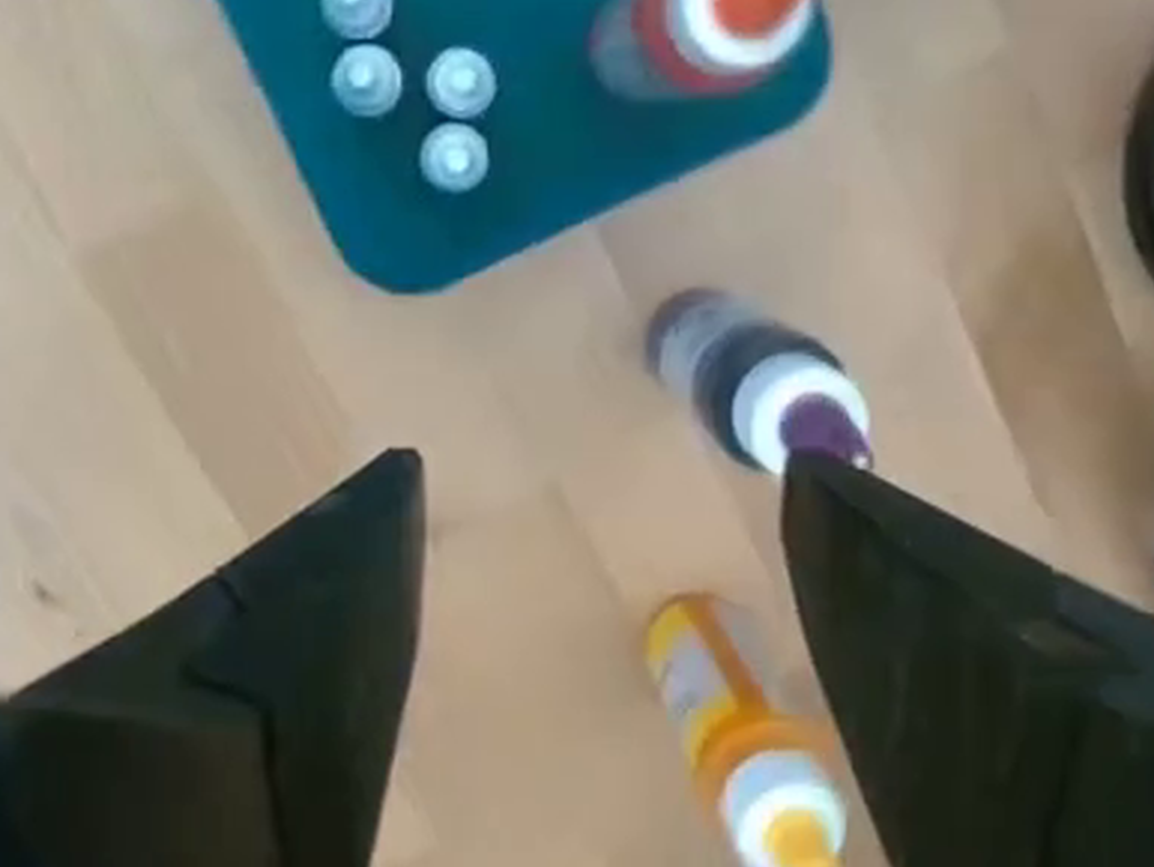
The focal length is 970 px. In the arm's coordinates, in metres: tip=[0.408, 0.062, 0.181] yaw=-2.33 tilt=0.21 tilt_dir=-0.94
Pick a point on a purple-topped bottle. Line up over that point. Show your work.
Purple-topped bottle: at (769, 393)
Where the gripper would land: (546, 306)
Error right in the picture ≈ 0.046 m
Error up in the picture ≈ -0.010 m
Picture right, in the arm's axes = (cos(yaw), sin(yaw)) = (cos(-2.33), sin(-2.33)) = (-0.688, -0.725)
Picture up, in the arm's axes = (-sin(yaw), cos(yaw)) = (0.725, -0.688)
Move = error right · picture right + error up · picture up = 0.046 · (-0.688, -0.725) + (-0.010) · (0.725, -0.688) = (-0.039, -0.026) m
Goal = tip + move = (0.408, 0.062) + (-0.039, -0.026) = (0.369, 0.036) m
Length of the move = √((-0.039)² + (-0.026)²) = 0.047 m
Lined up already (within 0.02 m)? 0.047 ≥ 0.02, so no
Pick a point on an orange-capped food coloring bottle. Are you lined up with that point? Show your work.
Orange-capped food coloring bottle: at (751, 742)
Where the gripper would land: (546, 306)
Error right in the picture ≈ 0.050 m
Error up in the picture ≈ -0.106 m
Picture right, in the arm's axes = (cos(yaw), sin(yaw)) = (cos(-2.33), sin(-2.33)) = (-0.688, -0.725)
Picture up, in the arm's axes = (-sin(yaw), cos(yaw)) = (0.725, -0.688)
Move = error right · picture right + error up · picture up = 0.050 · (-0.688, -0.725) + (-0.106) · (0.725, -0.688) = (-0.111, 0.037) m
Goal = tip + move = (0.408, 0.062) + (-0.111, 0.037) = (0.297, 0.099) m
Length of the move = √((-0.111)² + 0.037²) = 0.117 m
Lined up (within 0.02 m)? 0.117 ≥ 0.02, so no
